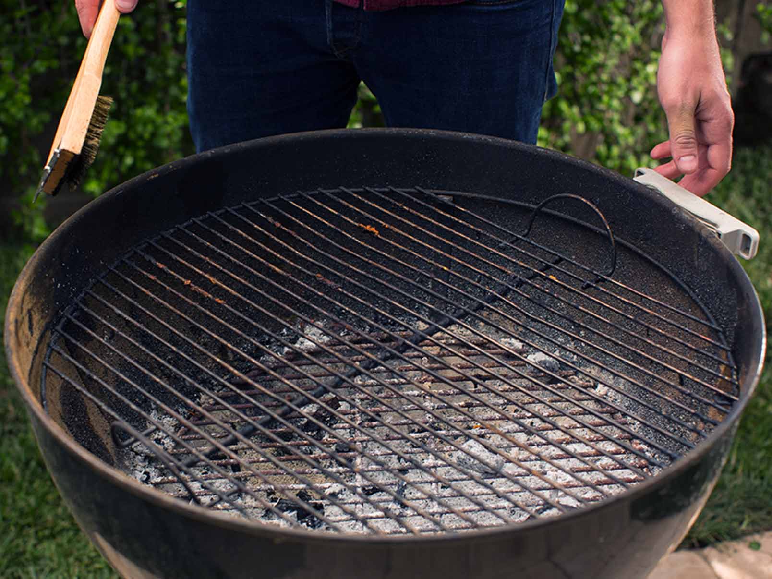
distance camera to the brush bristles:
110.2 centimetres.
